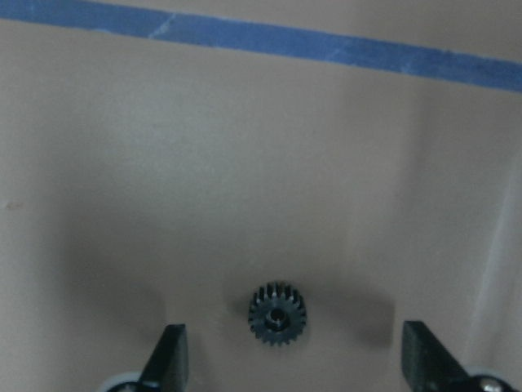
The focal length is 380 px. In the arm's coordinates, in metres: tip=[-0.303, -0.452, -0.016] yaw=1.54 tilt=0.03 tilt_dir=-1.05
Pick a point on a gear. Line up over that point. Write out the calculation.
Gear: at (276, 310)
Going straight down, the gripper lands at: (292, 333)
Offset right in the picture ≈ -0.006 m
Offset up in the picture ≈ 0.016 m
Picture right, in the arm's axes = (cos(yaw), sin(yaw)) = (cos(1.54), sin(1.54)) = (0.031, 1.000)
Picture up, in the arm's axes = (-sin(yaw), cos(yaw)) = (-1.000, 0.031)
Move = offset right × picture right + offset up × picture up = -0.006 × (0.031, 1.000) + 0.016 × (-1.000, 0.031) = (-0.016, -0.006) m
New position = tip + move = (-0.303, -0.452) + (-0.016, -0.006) = (-0.319, -0.458) m
Length of the move = √((-0.016)² + (-0.006)²) = 0.017 m
Lined up before the move (within 0.02 m)? 0.017 < 0.02, so yes
